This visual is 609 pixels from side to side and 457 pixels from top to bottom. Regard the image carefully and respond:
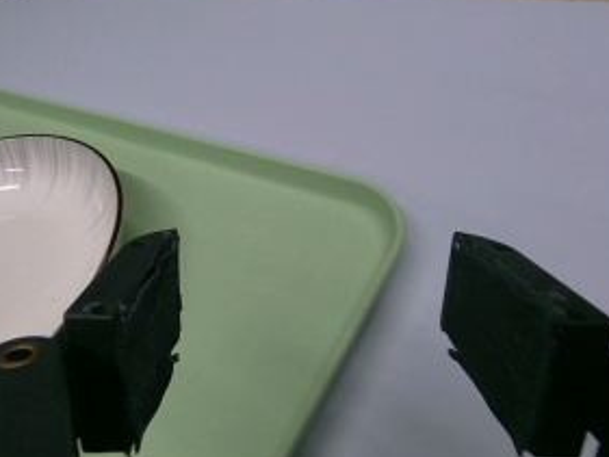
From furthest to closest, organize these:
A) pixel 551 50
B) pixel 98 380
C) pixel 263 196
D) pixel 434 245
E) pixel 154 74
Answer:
pixel 154 74, pixel 551 50, pixel 263 196, pixel 434 245, pixel 98 380

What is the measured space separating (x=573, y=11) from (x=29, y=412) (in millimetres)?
373

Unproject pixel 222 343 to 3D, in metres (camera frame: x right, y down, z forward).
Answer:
(-0.033, 0.046, 0.187)

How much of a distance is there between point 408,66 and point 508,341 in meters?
0.255

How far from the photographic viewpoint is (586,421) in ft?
0.237

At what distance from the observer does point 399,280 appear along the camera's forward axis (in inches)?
7.85

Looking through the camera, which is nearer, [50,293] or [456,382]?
[456,382]

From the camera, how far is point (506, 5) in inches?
13.21

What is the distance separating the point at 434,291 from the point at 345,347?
1.84 inches

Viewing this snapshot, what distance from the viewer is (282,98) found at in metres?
0.298

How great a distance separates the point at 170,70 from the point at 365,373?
273 mm

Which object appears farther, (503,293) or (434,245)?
(434,245)

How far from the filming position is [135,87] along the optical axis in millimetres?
337

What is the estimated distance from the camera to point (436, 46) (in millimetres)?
312

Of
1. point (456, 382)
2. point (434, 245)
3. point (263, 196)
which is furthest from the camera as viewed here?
point (263, 196)

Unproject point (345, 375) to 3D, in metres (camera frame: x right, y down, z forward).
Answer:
(0.015, 0.054, 0.175)

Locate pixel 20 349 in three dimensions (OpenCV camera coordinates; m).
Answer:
(-0.040, 0.017, 0.063)

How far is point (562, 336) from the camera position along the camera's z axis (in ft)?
0.225

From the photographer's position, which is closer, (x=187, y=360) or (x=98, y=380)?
(x=98, y=380)

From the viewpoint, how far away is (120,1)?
451 mm

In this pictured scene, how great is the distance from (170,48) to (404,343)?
0.302 metres

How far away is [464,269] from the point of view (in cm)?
9.2

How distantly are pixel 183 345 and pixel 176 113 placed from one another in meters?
0.174
